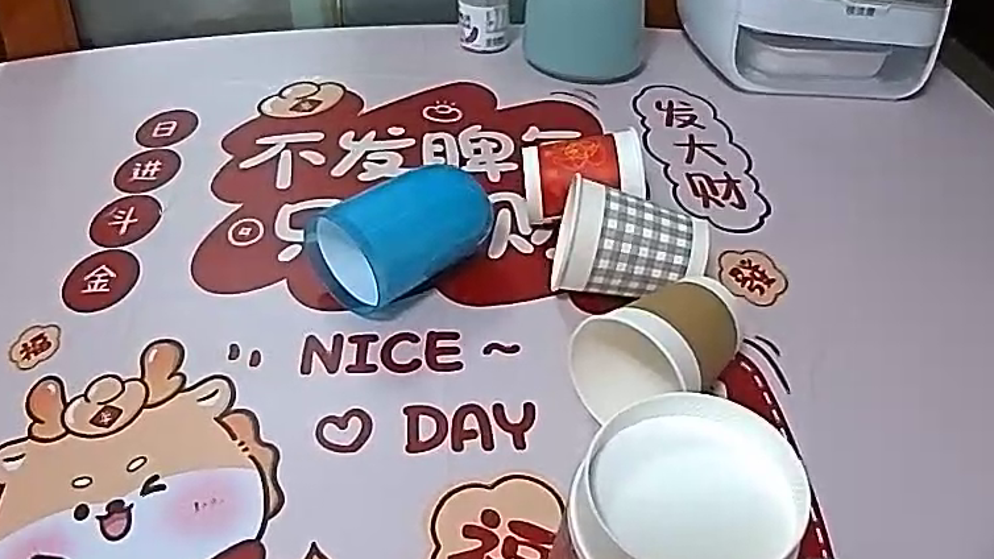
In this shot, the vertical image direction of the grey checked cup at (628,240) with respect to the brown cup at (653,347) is up.
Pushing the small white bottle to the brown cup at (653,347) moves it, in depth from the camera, closer
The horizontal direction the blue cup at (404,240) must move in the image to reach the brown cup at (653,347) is right.
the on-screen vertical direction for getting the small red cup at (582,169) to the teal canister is up
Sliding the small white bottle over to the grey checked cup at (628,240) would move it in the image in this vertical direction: down.
